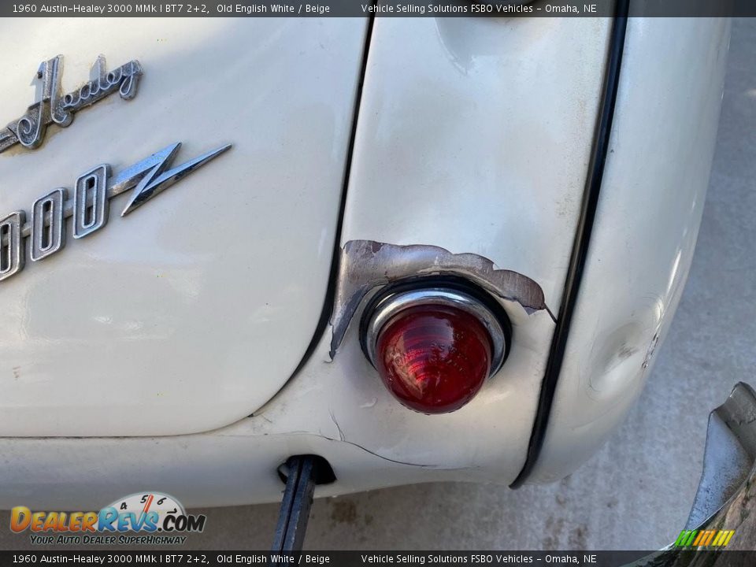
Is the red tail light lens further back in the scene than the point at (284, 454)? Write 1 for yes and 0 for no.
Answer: 0
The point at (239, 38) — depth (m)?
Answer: 0.540 m
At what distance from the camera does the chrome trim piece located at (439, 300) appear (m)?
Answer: 0.506 m
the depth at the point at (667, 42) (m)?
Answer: 0.519 m
